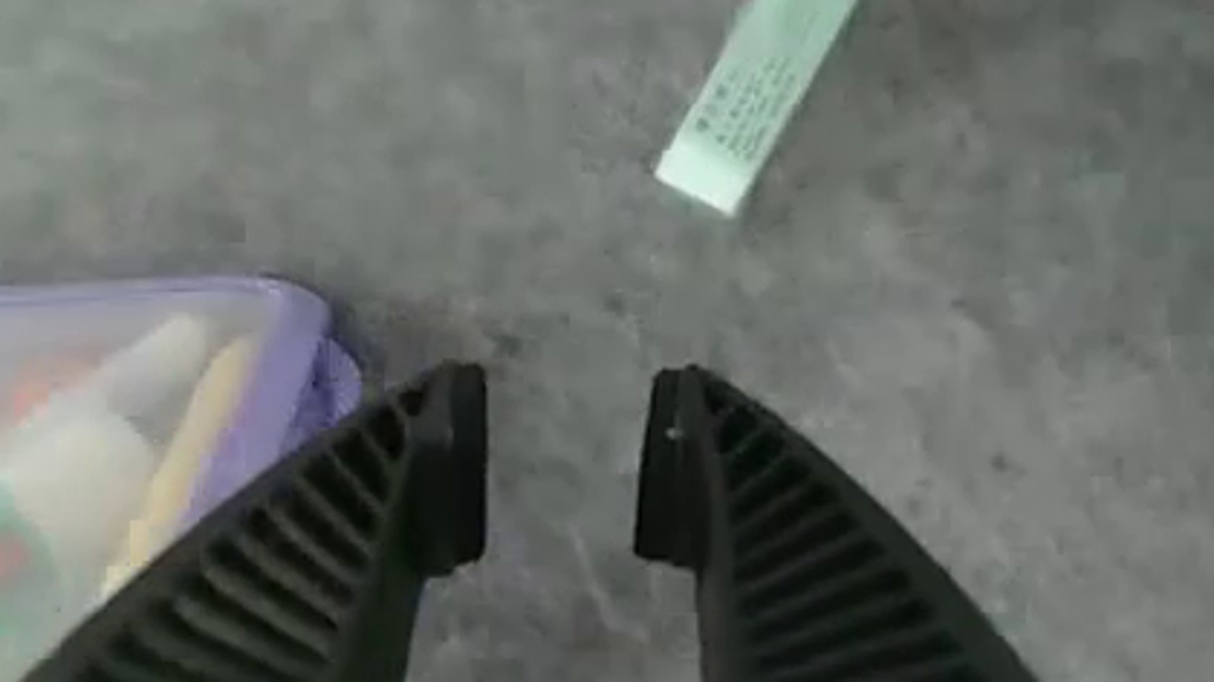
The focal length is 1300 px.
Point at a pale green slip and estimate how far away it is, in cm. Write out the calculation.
Position in the image: (773, 44)
Edge pixels: (733, 24), (816, 71)
Size in the image = √((816 - 733)² + (71 - 24)²) = 95 px
Real size ≈ 1.9 cm
Depth = focal length × real size / size in the image = 1300 × 1.9 / 95 = 26.0 cm
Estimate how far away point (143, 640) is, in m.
0.09
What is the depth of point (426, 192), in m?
0.26
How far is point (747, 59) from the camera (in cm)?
25.5
